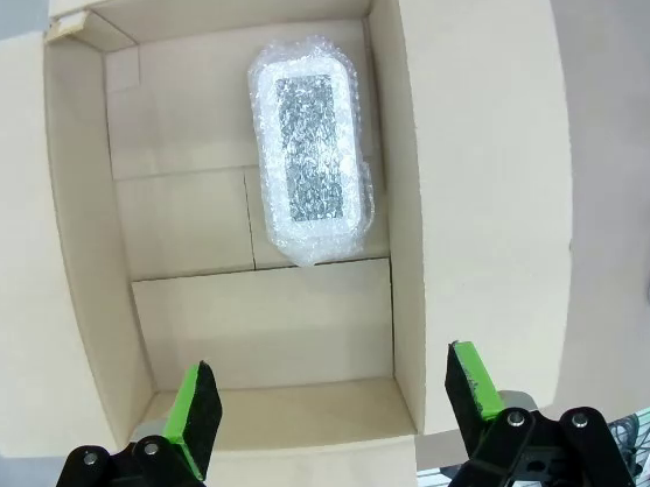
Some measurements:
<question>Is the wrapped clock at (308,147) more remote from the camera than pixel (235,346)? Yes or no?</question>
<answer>no</answer>
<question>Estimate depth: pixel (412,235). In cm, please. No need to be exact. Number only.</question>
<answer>30</answer>
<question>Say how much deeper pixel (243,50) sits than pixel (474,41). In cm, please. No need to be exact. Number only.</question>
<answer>9</answer>
